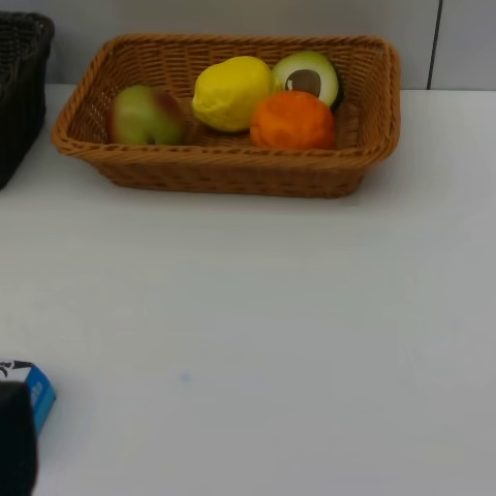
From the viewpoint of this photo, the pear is 52.8 cm away.
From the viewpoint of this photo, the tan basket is 52.3 cm away.
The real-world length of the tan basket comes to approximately 29.4 cm.
